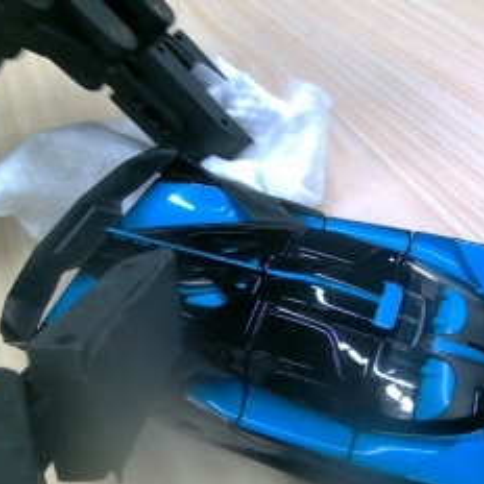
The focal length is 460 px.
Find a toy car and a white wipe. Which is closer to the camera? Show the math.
Toy car: pixel (353, 366), depth ≈ 9.8 cm
White wipe: pixel (32, 184), depth ≈ 14.9 cm
Depths: 9.8 < 14.9
Closer: toy car
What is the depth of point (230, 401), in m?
0.10
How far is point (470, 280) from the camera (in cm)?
11.2
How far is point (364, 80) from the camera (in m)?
0.22
